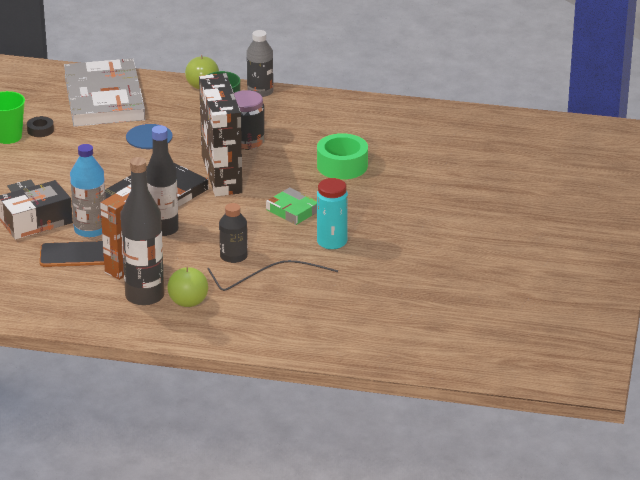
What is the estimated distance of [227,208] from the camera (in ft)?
14.427

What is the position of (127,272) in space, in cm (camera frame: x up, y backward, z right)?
(-6.2, -429.3, -36.7)

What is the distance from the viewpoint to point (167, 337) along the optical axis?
423.1 centimetres

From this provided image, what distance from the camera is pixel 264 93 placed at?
16.357 feet

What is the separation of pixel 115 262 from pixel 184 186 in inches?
12.67

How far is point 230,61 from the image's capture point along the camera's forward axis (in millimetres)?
7039

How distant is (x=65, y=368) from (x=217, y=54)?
5.515 ft

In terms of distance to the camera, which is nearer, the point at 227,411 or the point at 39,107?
the point at 39,107

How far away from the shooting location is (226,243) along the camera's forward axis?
4.419 metres

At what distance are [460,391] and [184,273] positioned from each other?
587mm

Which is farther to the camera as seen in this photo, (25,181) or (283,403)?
(283,403)

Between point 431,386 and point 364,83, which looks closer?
point 431,386

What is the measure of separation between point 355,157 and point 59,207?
62.7 cm

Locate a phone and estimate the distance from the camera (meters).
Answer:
(71, 254), 4.450 meters

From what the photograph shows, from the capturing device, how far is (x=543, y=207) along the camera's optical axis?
4.611m

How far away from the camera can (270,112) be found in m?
4.932

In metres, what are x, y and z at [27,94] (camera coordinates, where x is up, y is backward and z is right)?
(0.323, -4.998, -0.650)

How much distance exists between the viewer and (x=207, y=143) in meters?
4.664
